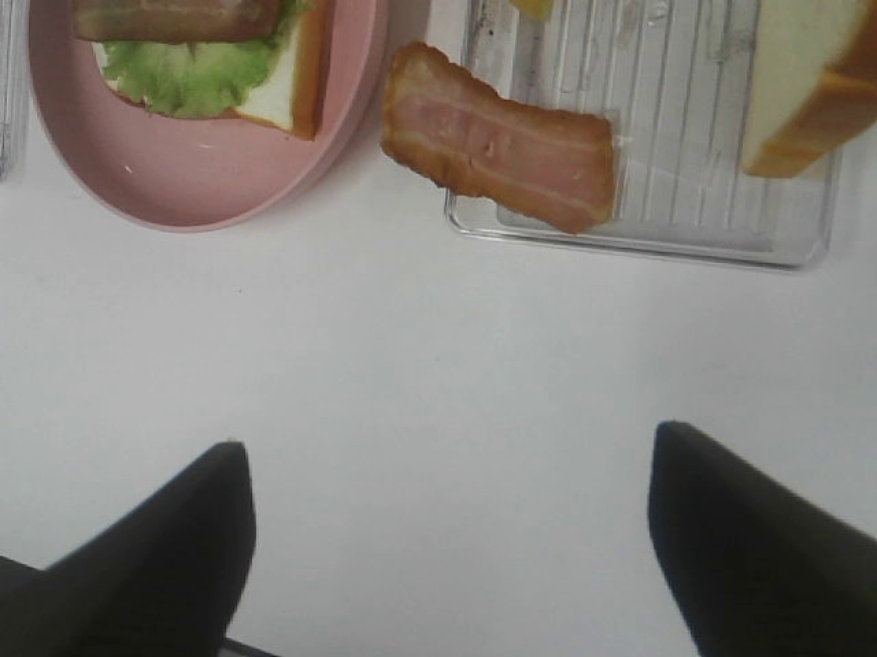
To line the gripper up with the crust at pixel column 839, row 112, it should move 10.8 cm right and 5.9 cm up.
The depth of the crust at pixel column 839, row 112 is 19.2 cm.
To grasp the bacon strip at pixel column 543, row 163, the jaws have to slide right.
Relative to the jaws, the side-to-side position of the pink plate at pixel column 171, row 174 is 14.1 cm left.
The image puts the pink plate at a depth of 36.8 cm.
